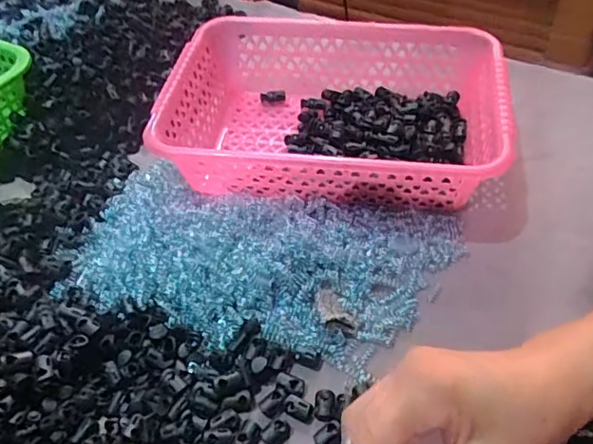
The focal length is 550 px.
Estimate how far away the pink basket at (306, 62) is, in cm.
51.8
